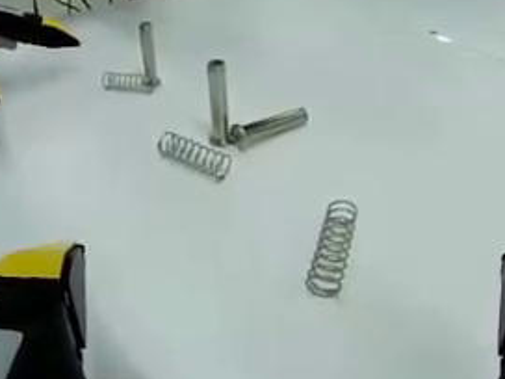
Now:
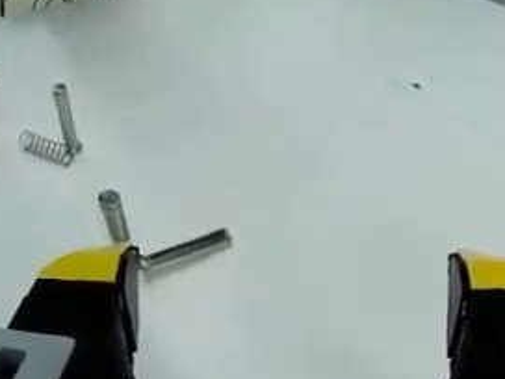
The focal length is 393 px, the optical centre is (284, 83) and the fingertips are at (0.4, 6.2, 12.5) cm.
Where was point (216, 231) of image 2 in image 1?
[296, 109]
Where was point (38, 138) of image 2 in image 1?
[119, 75]
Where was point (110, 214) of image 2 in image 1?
[217, 77]
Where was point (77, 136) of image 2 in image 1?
[156, 71]
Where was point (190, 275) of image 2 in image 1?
[279, 142]
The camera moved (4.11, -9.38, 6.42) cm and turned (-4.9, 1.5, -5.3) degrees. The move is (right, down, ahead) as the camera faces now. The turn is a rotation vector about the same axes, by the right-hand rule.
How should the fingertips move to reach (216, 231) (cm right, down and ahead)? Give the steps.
In image 1: (296, 109)
Lens distortion: small
Without the rotation = (296, 109) rotated by (4.9, -1.5, 5.3) degrees = (285, 76)
Parallax in y = 76 − 231 = -155 px
Pixels from centre = 76 − 83 = -7 px
Depth = (focal length × move down − pixels from centre × move ahead) / parallax = (393 × (-9.38) − (-7) × 6.42) / (-155) = (-3686.34 − (-44.94)) / (-155) = -3641.4 / (-155) = 23.5 cm
Right of the camera ≈ -4.4 cm
Down from the camera ≈ 9.4 cm
From the fingertips = (right, down, depth) − fingertips = (-4.4, 9.4, 23.5) − (0.4, 6.2, 12.5) = (-4.8, 3.2, 11.0) cm
If I closed now, would that point be between the fingertips? no
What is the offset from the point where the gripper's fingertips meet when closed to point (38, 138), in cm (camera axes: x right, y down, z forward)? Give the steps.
In image 1: (119, 75)
Lens distortion: too large to triangulate
Depth ≈ 27.5 cm
Right of the camera ≈ -20.3 cm
Down from the camera ≈ 4.5 cm
From the fingertips = (right, down, depth) − fingertips = (-20.3, 4.5, 27.5) − (0.4, 6.2, 12.5) = (-20.7, -1.7, 15.0) cm
If I closed now, would that point be between the fingertips? no
